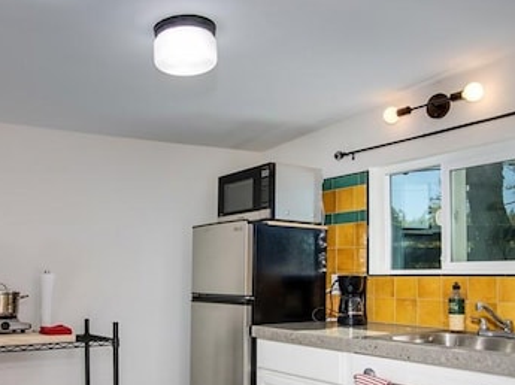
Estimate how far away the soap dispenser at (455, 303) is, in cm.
273.8
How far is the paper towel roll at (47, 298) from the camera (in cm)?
319.9
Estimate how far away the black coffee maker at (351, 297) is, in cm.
320.7
